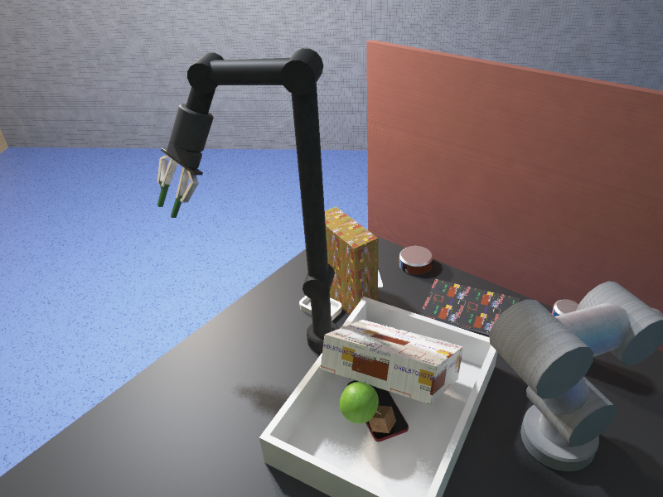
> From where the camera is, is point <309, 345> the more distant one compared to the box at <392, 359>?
Yes
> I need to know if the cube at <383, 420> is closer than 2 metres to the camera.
Yes
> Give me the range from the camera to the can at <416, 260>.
Close to 1.359 metres.
